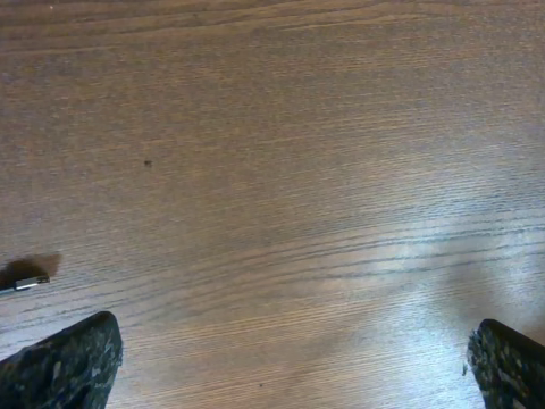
What distance separates the point at (185,288) from the camera? No need to be exact.
Answer:
0.25m
Would the point at (195,377) be more than 0.6m from the camera in this shot?
Answer:
no
I need to know which is nearer the camera, the point at (199,355) or the point at (151,68).
Answer:
the point at (151,68)
Say the depth of the point at (26,33). No need to be exact.
Answer:
0.20m
Report the depth value at the point at (11,66). No need to be exact.
Answer:
0.21m
Give the depth of the point at (1,248) relative to the camera. No need to be exact.
Answer:
0.23m
